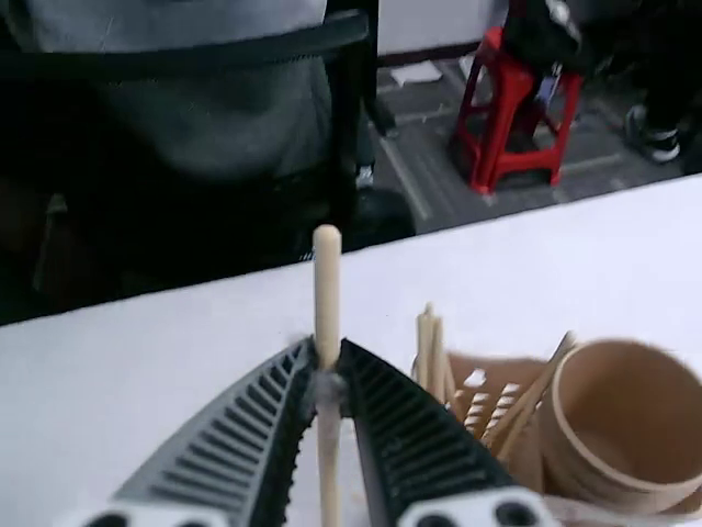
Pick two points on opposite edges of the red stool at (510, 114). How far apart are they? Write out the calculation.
Physical span: about 36.9 cm
Edges: (462, 103), (569, 129)
Span in the image = sqrt((569 - 462)^2 + (129 - 103)^2) = 110 px
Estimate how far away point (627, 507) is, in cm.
22.2
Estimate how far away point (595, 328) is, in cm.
47.2
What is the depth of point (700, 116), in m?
1.843
